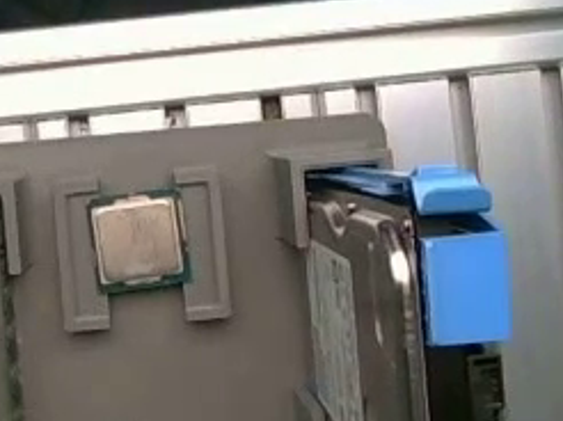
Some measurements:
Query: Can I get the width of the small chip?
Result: 35 mm
